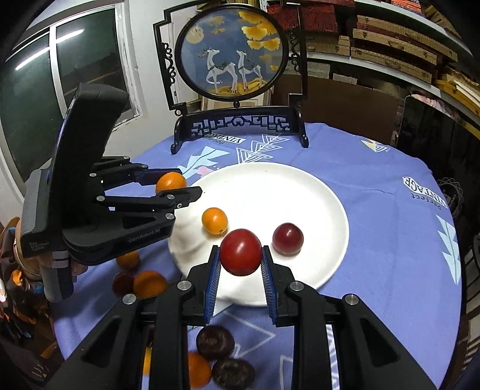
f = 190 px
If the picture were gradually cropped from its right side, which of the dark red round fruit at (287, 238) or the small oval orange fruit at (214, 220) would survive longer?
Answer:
the small oval orange fruit
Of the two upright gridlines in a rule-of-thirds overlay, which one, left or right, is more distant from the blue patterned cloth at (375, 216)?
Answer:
left
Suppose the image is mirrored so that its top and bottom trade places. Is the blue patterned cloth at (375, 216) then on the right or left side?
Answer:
right
